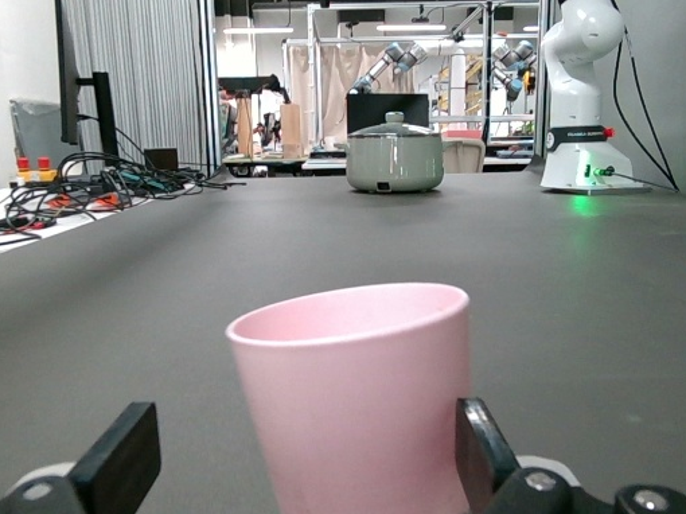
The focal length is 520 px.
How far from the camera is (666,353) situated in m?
0.325

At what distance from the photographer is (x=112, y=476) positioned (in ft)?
0.401

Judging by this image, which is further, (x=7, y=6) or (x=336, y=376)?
(x=7, y=6)

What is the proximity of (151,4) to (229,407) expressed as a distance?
3.069m

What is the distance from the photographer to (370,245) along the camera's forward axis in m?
0.672

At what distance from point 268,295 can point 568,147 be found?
3.072ft

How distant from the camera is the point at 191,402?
282 mm

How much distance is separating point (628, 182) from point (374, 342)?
3.952 ft

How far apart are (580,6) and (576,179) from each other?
361 mm

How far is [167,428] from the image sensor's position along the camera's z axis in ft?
0.843

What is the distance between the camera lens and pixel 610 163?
44.95 inches

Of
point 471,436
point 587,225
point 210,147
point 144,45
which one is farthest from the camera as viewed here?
point 144,45

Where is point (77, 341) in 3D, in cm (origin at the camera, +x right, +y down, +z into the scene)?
(-19.0, 6.0, 37.2)

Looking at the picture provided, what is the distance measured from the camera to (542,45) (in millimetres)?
1217

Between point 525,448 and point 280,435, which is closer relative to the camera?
point 280,435

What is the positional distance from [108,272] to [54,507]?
19.85 inches

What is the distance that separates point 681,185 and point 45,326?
1.203 metres

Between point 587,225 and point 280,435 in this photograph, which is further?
point 587,225

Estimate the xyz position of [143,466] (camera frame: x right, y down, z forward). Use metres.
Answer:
(-0.054, 0.056, 0.141)

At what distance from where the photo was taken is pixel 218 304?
0.447m

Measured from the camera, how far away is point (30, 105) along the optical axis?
8.076ft

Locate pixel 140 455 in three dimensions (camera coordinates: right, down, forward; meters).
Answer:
(-0.054, 0.053, 0.139)

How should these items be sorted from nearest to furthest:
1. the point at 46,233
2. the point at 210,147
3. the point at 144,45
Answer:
the point at 46,233 → the point at 210,147 → the point at 144,45
